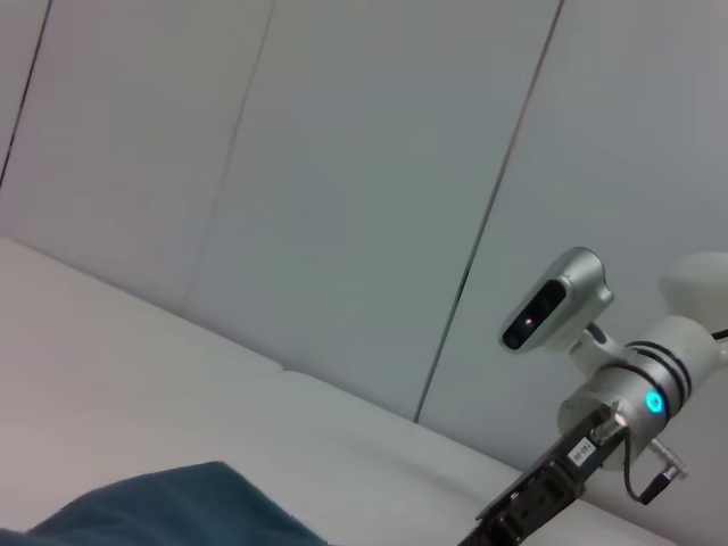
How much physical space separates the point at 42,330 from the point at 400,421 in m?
0.43

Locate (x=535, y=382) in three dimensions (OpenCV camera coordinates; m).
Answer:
(0.214, 0.126, 0.834)

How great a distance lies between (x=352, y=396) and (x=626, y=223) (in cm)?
39.5

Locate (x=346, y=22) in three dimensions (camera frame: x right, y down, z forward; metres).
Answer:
(-0.013, -0.339, 0.925)

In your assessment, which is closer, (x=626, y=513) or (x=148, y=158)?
(x=626, y=513)

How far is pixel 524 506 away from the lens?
1.508 feet

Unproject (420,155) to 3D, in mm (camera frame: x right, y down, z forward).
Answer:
(82, -157, 886)

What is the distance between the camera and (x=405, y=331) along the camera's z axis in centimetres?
89.2

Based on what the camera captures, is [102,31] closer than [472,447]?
No

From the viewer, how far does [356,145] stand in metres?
0.92

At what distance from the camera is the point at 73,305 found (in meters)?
0.88

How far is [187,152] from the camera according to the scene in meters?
1.01

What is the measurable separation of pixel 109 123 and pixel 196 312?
12.69 inches

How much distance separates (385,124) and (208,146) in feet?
0.88

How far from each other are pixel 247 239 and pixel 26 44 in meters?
0.49

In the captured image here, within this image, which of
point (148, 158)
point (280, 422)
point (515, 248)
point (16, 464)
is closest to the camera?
point (16, 464)

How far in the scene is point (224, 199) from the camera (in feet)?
3.25

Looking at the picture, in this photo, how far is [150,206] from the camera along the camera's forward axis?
1035mm

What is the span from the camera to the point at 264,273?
3.171 ft

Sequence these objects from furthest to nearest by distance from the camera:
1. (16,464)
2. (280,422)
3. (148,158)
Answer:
(148,158), (280,422), (16,464)

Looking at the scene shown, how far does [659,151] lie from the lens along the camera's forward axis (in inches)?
30.92

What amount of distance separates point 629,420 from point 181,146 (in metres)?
0.75

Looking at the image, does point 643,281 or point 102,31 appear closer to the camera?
point 643,281
